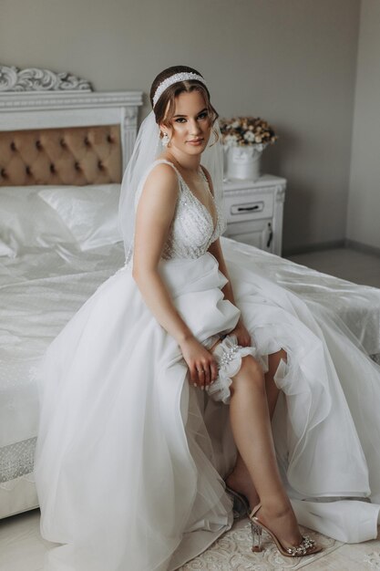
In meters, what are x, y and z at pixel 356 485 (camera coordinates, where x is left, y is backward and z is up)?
(-0.51, -2.24, -0.62)

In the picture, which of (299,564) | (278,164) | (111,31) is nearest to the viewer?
(299,564)

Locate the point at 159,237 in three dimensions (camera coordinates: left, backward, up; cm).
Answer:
(9, -213, 14)

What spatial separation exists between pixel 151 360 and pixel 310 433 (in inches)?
22.2

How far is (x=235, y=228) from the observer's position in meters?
4.76

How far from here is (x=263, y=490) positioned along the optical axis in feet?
6.85

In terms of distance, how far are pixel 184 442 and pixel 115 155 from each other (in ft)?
9.13

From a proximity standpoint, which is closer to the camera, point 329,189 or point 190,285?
point 190,285

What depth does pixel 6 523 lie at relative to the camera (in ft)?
7.68

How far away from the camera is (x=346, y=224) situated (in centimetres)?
600

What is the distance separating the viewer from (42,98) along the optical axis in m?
4.13

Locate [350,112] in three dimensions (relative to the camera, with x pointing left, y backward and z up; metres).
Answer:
(-1.25, -5.69, 1.35)

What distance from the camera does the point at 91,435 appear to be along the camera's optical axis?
2.06 meters

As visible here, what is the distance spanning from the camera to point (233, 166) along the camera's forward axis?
4.88m

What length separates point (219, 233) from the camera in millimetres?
2430

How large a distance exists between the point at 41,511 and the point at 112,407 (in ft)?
1.36

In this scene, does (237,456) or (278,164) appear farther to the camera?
(278,164)

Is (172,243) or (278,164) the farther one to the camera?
(278,164)

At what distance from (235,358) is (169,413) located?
26 centimetres

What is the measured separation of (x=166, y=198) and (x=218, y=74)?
2.99m

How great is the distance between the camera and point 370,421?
93.2 inches

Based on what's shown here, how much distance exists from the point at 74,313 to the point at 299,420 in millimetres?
991

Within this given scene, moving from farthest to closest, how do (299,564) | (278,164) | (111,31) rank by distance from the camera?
(278,164), (111,31), (299,564)
